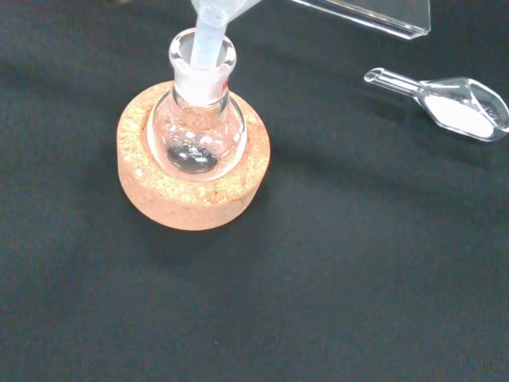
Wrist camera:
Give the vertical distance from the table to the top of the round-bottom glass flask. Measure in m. 0.088
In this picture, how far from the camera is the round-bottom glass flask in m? 0.232
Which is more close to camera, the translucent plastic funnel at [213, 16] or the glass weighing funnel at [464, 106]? translucent plastic funnel
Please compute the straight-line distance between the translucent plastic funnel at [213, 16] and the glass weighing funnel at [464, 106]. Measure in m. 0.224
